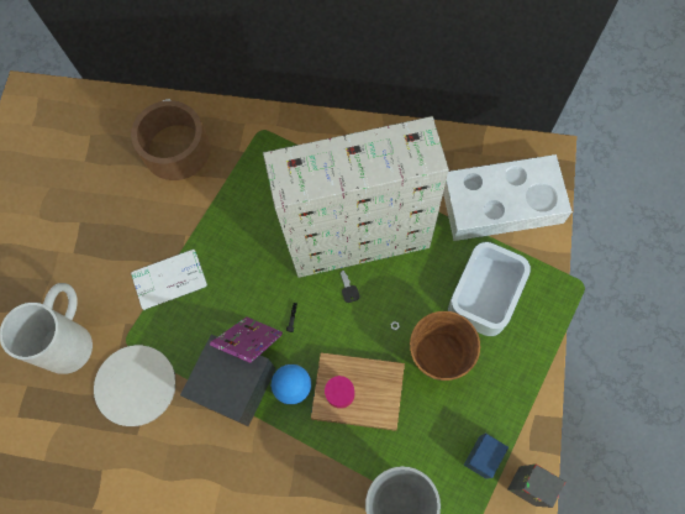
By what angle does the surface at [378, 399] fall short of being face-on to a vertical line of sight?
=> 0°
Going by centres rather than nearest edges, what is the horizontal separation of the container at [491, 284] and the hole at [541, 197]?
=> 13.6 cm
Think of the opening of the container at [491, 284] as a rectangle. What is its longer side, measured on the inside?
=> 8.7 cm
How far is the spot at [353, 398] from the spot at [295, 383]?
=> 7.1 cm
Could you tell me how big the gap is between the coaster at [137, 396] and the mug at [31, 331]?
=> 2.1 cm
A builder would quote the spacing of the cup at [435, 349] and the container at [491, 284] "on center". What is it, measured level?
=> 10.1 cm
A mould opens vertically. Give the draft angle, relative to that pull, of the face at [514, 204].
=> 90°
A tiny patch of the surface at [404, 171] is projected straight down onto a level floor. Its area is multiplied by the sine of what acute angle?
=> 89°
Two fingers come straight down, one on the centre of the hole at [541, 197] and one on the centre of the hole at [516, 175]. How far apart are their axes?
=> 4.3 cm
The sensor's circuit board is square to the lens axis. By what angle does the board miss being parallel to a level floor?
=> 20°
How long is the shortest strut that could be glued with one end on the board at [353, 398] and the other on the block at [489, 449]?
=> 8.8 cm
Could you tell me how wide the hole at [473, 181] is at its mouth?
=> 2.5 cm
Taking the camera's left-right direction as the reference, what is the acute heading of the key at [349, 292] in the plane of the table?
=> 73°
